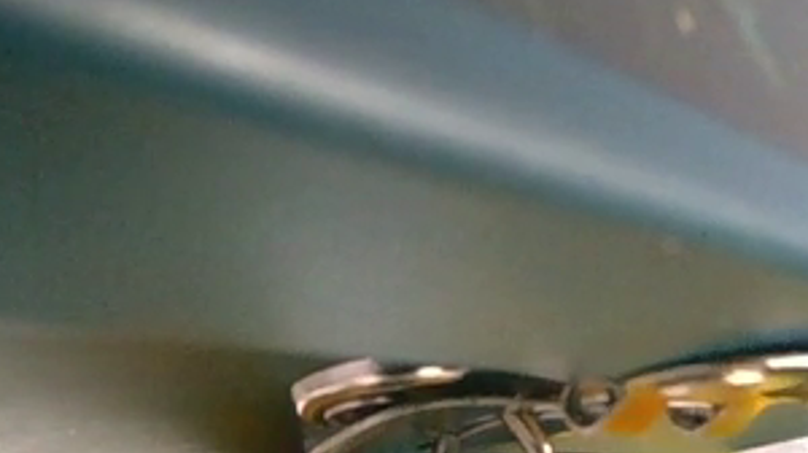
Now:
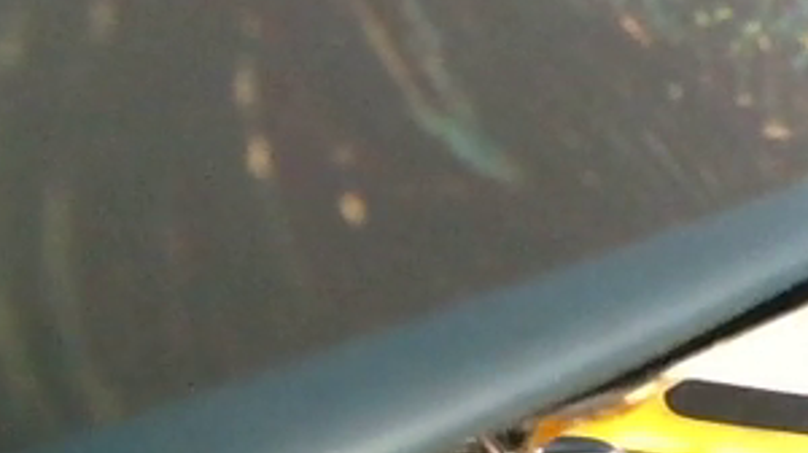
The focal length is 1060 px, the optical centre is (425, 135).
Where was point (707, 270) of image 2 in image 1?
moved
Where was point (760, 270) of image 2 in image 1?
moved
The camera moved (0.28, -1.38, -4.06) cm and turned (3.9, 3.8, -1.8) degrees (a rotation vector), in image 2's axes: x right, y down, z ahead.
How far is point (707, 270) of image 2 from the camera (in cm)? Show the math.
Match in image 1: it moved, so can't triangulate
Estimated depth ≈ 5.8 cm
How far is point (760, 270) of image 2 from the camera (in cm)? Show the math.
Match in image 1: it moved, so can't triangulate
Estimated depth ≈ 5.9 cm
